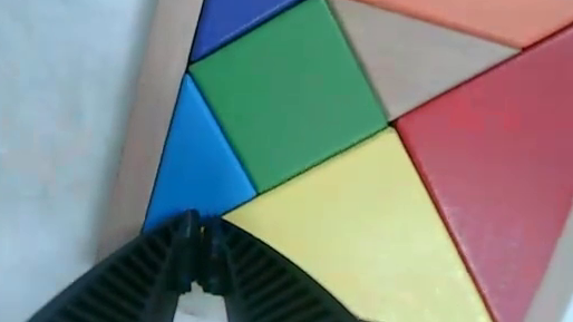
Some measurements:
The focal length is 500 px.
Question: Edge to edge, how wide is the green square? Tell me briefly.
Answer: Probably around 3.6cm.

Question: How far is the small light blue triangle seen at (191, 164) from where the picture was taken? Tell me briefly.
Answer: Close to 12.5cm.

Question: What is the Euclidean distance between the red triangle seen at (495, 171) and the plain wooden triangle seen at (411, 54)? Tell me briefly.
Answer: Roughly 3.7cm in a straight line.

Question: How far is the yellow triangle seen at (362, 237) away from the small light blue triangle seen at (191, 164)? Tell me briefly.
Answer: Close to 4.8cm.

